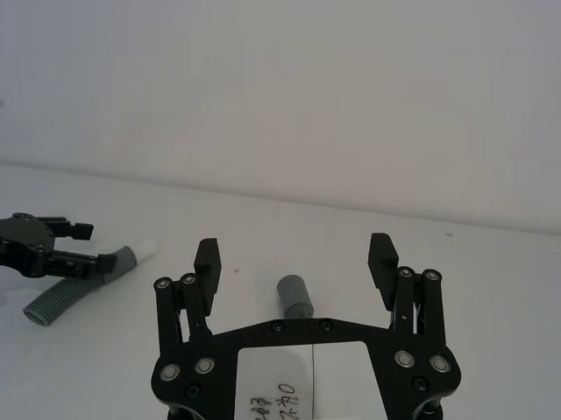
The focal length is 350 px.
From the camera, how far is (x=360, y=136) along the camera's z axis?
0.43 m

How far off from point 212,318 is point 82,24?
0.38m

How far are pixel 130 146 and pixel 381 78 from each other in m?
0.35

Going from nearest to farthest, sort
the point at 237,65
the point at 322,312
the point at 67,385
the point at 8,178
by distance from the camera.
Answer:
the point at 67,385
the point at 322,312
the point at 237,65
the point at 8,178

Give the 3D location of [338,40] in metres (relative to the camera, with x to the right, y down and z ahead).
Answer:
(0.061, -0.184, 0.370)

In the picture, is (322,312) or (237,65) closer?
(322,312)

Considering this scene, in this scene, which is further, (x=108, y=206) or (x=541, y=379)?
(x=108, y=206)

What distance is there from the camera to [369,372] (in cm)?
10.3

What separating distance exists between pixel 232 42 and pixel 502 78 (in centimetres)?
29.8

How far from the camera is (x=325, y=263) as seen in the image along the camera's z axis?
383mm

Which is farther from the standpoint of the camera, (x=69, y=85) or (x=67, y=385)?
(x=69, y=85)

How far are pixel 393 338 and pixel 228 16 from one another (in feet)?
1.24

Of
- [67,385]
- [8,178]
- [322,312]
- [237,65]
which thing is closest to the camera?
[67,385]

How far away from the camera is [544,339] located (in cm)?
31.2

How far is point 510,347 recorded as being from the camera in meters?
0.30

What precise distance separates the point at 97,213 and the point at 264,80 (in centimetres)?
27.1

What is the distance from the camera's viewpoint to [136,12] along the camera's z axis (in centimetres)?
38.9

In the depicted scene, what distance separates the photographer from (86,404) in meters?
0.25

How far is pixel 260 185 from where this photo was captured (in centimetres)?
49.2

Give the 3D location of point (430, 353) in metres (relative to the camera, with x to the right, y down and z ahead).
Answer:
(0.047, 0.045, 0.107)

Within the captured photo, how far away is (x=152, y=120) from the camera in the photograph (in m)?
0.46

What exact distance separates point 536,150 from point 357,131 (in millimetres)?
210

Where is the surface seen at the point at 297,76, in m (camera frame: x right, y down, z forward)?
(0.018, -0.155, 0.399)
